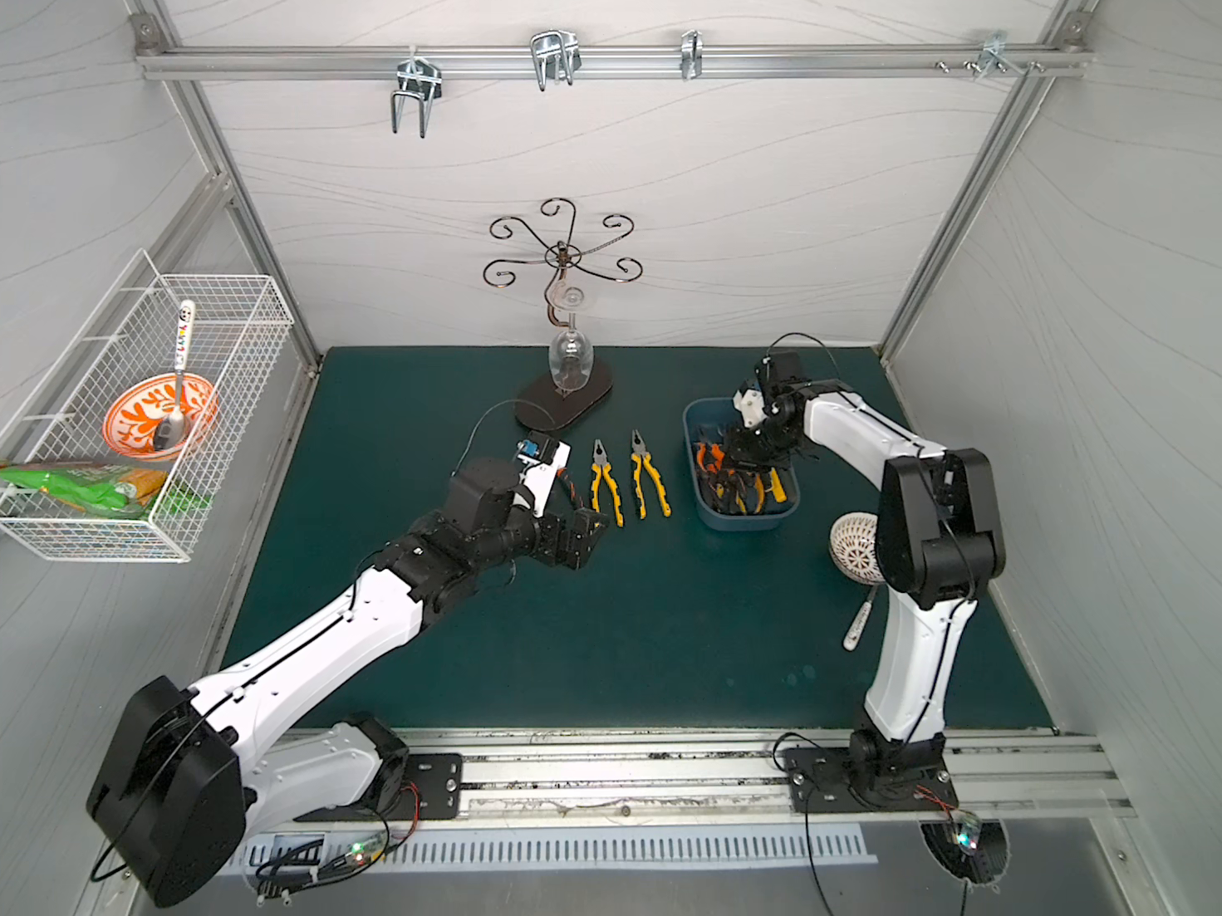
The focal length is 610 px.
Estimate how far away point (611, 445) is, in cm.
107.9
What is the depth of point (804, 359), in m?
0.842
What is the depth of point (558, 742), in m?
0.803
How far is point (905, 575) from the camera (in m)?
0.548
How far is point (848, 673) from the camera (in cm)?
84.5
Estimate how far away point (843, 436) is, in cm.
67.9
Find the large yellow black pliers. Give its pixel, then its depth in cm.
(640, 457), 106.2 cm
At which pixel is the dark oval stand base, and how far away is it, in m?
(538, 405), 1.126 m
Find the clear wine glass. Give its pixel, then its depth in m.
(571, 358), 0.994 m
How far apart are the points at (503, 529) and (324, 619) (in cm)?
19.2
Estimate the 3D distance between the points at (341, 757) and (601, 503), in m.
0.526
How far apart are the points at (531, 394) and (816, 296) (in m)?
0.593
